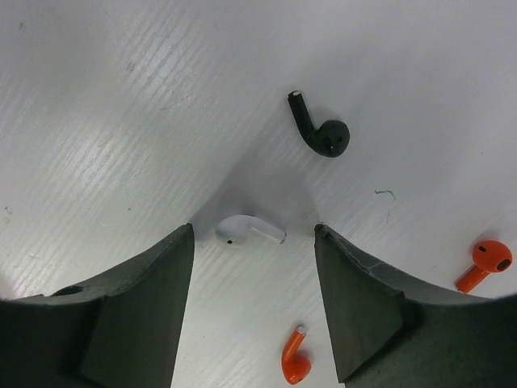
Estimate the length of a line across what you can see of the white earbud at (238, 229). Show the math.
Real span: about 2.9 cm
Endpoints: (215, 231), (276, 227)
Apparent span = sqrt((276 - 215)^2 + (231 - 227)^2) = 61 px
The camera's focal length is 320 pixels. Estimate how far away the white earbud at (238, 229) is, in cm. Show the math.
Depth = focal length * real span / apparent span = 320 * 2.9 / 61 = 15.2 cm
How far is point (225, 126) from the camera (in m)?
0.14
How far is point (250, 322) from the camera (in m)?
0.17
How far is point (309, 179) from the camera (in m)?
0.14
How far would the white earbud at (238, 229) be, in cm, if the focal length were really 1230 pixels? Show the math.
Depth = focal length * real span / apparent span = 1230 * 2.9 / 61 = 58.5 cm
